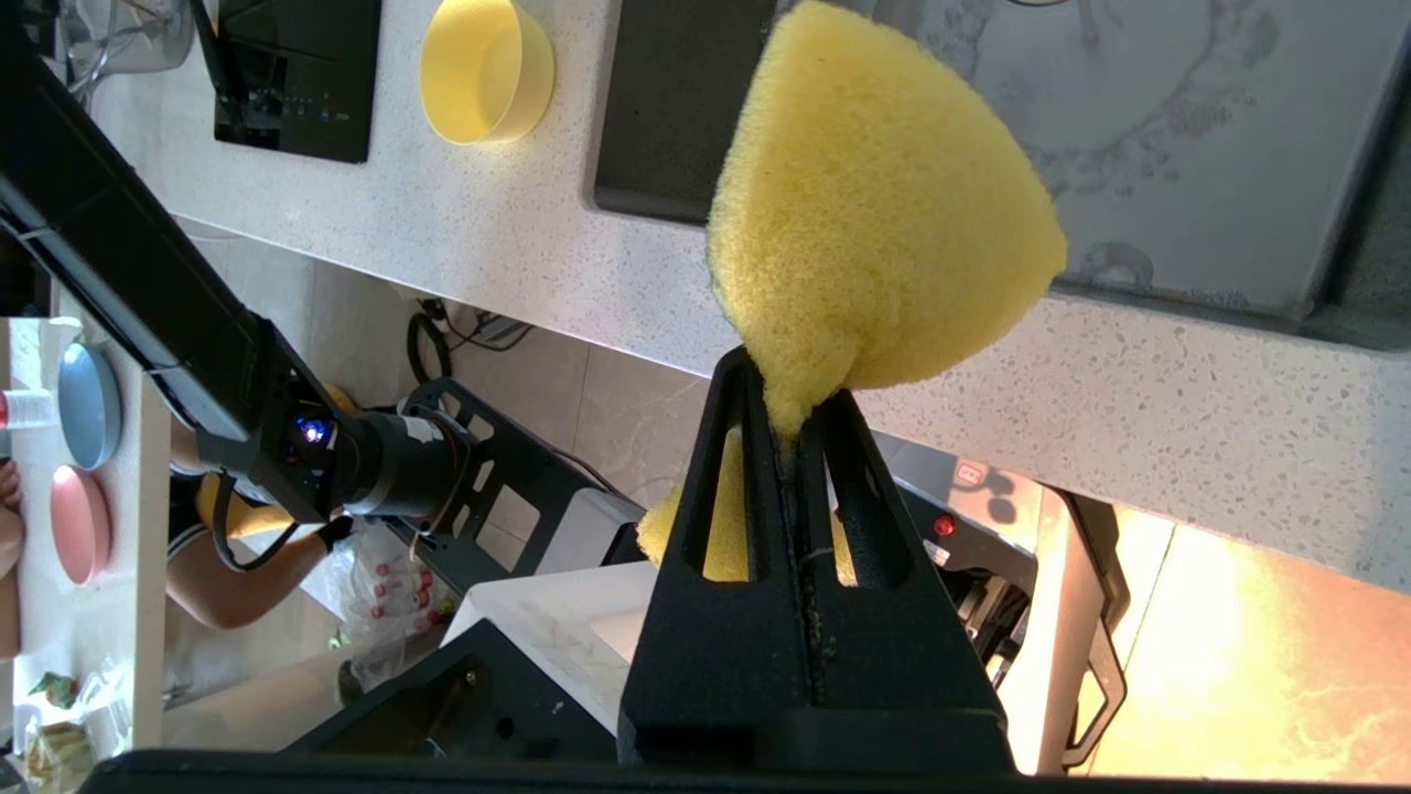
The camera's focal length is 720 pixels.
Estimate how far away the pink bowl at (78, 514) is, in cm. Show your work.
Actual size ≈ 18.5 cm
Edges: (74, 469), (86, 583)
Size in the image = √((86 − 74)² + (583 − 469)²) = 115 px
Distance from the camera = focal length × actual size / size in the image = 720 × 18.5 / 115 = 115.8 cm
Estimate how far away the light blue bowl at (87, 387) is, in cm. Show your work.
Actual size ≈ 19.0 cm
Edges: (82, 343), (96, 467)
Size in the image = √((96 − 82)² + (467 − 343)²) = 125 px
Distance from the camera = focal length × actual size / size in the image = 720 × 19.0 / 125 = 109.4 cm
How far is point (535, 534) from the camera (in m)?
0.60
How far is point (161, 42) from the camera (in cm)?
86.3
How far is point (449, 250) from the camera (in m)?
0.65
